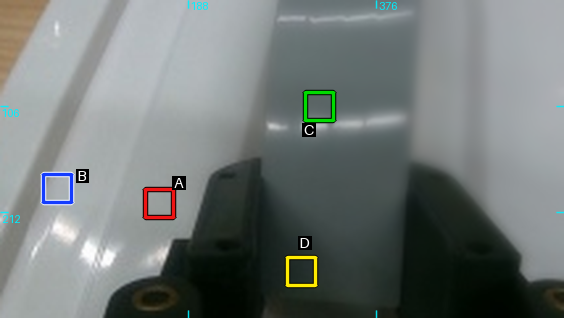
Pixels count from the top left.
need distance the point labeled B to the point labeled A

approximately 2.6 centimetres

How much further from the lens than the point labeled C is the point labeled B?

approximately 4.5 centimetres

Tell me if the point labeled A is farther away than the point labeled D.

yes

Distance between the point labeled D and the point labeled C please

approximately 2.7 centimetres

